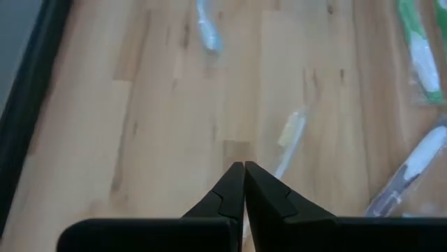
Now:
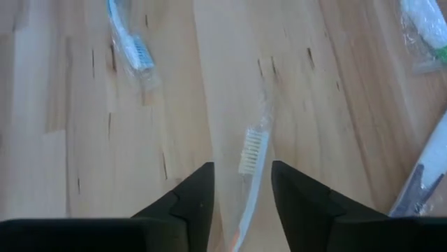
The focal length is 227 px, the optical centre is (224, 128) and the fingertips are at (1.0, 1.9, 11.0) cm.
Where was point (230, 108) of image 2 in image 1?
[278, 97]
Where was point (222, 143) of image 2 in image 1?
[267, 121]
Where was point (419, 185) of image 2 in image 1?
[401, 179]
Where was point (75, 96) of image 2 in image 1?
[146, 58]
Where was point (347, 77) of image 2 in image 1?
[365, 97]
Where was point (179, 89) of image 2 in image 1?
[239, 73]
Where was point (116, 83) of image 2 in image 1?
[186, 56]
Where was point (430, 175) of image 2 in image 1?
[411, 172]
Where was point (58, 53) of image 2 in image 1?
[137, 20]
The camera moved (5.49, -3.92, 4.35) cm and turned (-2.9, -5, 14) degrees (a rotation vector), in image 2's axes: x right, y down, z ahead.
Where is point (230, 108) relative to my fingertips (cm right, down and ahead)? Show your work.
In image 1: (278, 97)
Lens distortion: small
Without the rotation = (278, 97) rotated by (2.9, 5, -14) degrees = (289, 69)
Disparity in x = 289 - 230 = 59 px
Pixels from centre = 289 - 224 = 65 px
Depth = (focal length · move right - pixels from centre · move ahead) / disparity = (227 · 5.49 - 65 · 4.35) / 59 = (1246.23 - 282.75) / 59 = 963.48 / 59 = 16.3 cm
Right of the camera = (x - centre x) · depth / focal length = (230 - 224) · 16.3 / 227 = 0.4 cm
Down from the camera = (y - centre y) · depth / focal length = (108 - 128) · 16.3 / 227 = -1.4 cm
Offset = (right, down, depth) - fingertips = (0.4, -1.4, 16.3) - (1.0, 1.9, 11.0) = (-0.6, -3.3, 5.3) cm
Between the fingers? no
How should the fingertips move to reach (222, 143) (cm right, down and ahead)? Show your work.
In image 1: (267, 121)
Lens distortion: small
Without the rotation = (267, 121) rotated by (2.9, 5, -14) degrees = (283, 96)
Disparity in x = 283 - 222 = 61 px
Pixels from centre = 283 - 224 = 59 px
Depth = (focal length · move right - pixels from centre · move ahead) / disparity = (227 · 5.49 - 59 · 4.35) / 61 = (1246.23 - 256.65) / 61 = 989.58 / 61 = 16.2 cm
Right of the camera = (x - centre x) · depth / focal length = (222 - 224) · 16.2 / 227 = -0.1 cm
Down from the camera = (y - centre y) · depth / focal length = (143 - 128) · 16.2 / 227 = 1.1 cm
Offset = (right, down, depth) - fingertips = (-0.1, 1.1, 16.2) - (1.0, 1.9, 11.0) = (-1.1, -0.8, 5.2) cm
Between the fingers? no
